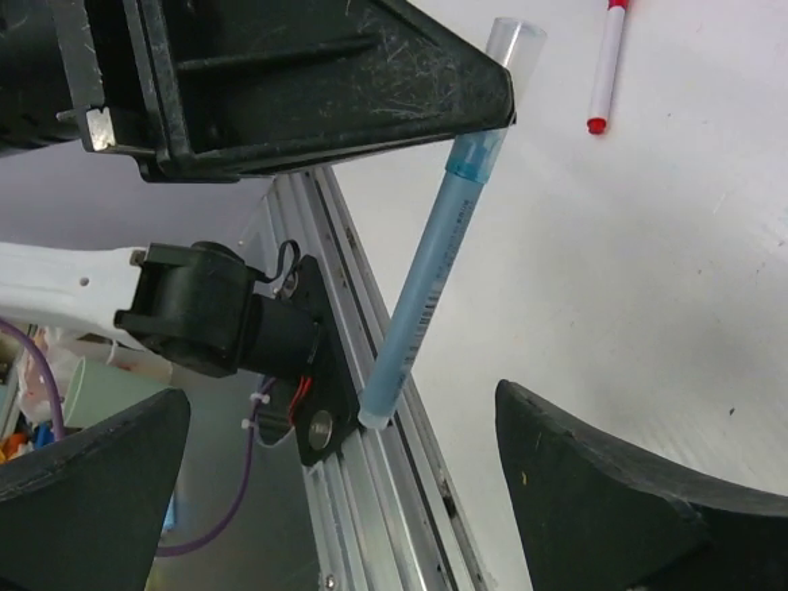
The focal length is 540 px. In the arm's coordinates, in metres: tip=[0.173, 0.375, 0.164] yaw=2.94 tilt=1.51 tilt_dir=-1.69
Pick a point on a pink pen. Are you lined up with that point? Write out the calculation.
Pink pen: at (606, 68)
Where the gripper would land if lowered vertically: (611, 488)
Error right in the picture ≈ 0.069 m
Error up in the picture ≈ 0.204 m
Picture right, in the arm's axes = (cos(yaw), sin(yaw)) = (cos(2.94), sin(2.94)) = (-0.980, 0.200)
Picture up, in the arm's axes = (-sin(yaw), cos(yaw)) = (-0.200, -0.980)
Move = error right · picture right + error up · picture up = 0.069 · (-0.980, 0.200) + 0.204 · (-0.200, -0.980) = (-0.108, -0.186) m
Target = tip + move = (0.173, 0.375) + (-0.108, -0.186) = (0.065, 0.189) m
Distance to move = √((-0.108)² + (-0.186)²) = 0.215 m
Lined up (within 0.02 m)? 0.215 ≥ 0.02, so no
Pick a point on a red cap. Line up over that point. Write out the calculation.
Red cap: at (597, 124)
Where the gripper would land if lowered vertically: (611, 488)
Error right in the picture ≈ 0.054 m (measured in the arm's xy plane; from this camera angle, the point appears left of the landing spot)
Error up in the picture ≈ 0.172 m
Picture right, in the arm's axes = (cos(yaw), sin(yaw)) = (cos(2.94), sin(2.94)) = (-0.980, 0.200)
Picture up, in the arm's axes = (-sin(yaw), cos(yaw)) = (-0.200, -0.980)
Move = error right · picture right + error up · picture up = 0.054 · (-0.980, 0.200) + 0.172 · (-0.200, -0.980) = (-0.087, -0.158) m
Target = tip + move = (0.173, 0.375) + (-0.087, -0.158) = (0.086, 0.217) m
Distance to move = √((-0.087)² + (-0.158)²) = 0.180 m
Already lined up (within 0.02 m)? 0.180 ≥ 0.02, so no
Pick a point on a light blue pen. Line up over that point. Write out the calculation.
Light blue pen: at (516, 41)
Where the gripper would land if lowered vertically: (611, 488)
Error right in the picture ≈ 0.082 m (measured in the arm's xy plane; from this camera angle, the point appears left of the landing spot)
Error up in the picture ≈ 0.055 m
Picture right, in the arm's axes = (cos(yaw), sin(yaw)) = (cos(2.94), sin(2.94)) = (-0.980, 0.200)
Picture up, in the arm's axes = (-sin(yaw), cos(yaw)) = (-0.200, -0.980)
Move = error right · picture right + error up · picture up = 0.082 · (-0.980, 0.200) + 0.055 · (-0.200, -0.980) = (-0.091, -0.037) m
Target = tip + move = (0.173, 0.375) + (-0.091, -0.037) = (0.082, 0.338) m
Distance to move = √((-0.091)² + (-0.037)²) = 0.098 m
Already lined up (within 0.02 m)? 0.098 ≥ 0.02, so no
